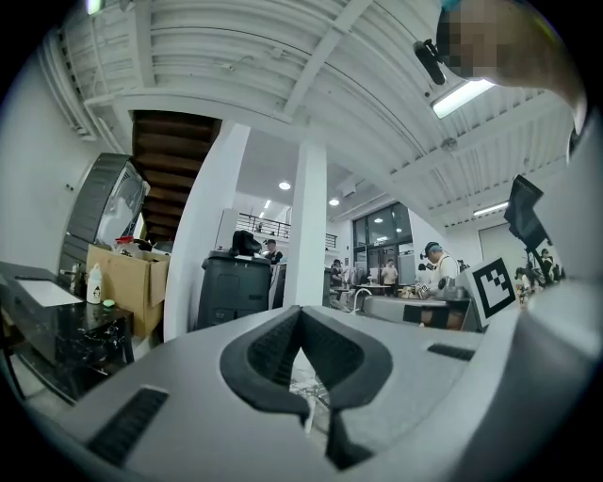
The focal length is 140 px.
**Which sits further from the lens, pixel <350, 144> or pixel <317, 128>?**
pixel <350, 144>

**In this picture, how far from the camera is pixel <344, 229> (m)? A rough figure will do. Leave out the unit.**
6.3

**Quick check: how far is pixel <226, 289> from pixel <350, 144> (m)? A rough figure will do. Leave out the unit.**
2.1

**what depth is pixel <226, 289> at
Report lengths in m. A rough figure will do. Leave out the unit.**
1.0

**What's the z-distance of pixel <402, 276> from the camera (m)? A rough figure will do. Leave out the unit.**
4.8

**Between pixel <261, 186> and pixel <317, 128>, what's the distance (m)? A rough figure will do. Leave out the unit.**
5.2

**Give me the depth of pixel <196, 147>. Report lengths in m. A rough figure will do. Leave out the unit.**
1.4

